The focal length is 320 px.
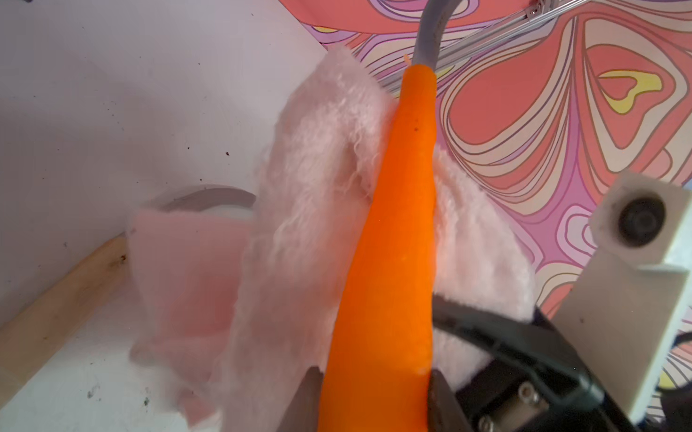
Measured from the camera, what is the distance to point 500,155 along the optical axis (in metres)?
0.702

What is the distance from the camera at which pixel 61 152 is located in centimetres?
19.8

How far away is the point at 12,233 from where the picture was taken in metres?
0.172

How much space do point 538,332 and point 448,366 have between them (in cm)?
3.6

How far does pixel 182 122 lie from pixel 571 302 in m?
0.304

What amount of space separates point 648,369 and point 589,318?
0.030m

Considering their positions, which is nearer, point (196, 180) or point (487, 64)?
point (196, 180)

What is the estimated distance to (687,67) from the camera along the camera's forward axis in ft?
1.815

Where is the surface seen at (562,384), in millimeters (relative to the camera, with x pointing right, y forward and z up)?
(77, 109, -56)

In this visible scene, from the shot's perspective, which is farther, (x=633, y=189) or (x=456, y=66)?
(x=456, y=66)

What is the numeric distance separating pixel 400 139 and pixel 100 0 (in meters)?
0.267

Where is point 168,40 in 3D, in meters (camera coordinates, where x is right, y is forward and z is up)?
(-0.156, 0.288, 0.146)

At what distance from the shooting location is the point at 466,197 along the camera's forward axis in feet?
0.399

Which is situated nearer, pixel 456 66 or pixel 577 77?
pixel 577 77

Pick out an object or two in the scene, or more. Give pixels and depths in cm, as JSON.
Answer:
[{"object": "orange-handled small sickle", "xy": [392, 247], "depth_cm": 9.5}]

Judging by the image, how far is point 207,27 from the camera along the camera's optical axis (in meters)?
0.337

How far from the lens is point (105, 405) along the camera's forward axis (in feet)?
0.610

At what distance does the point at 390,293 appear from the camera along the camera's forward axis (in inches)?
3.49
